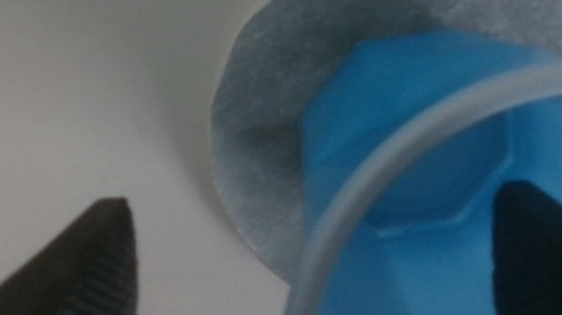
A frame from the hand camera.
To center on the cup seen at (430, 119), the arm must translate right.
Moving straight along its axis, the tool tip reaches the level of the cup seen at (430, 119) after 4cm.
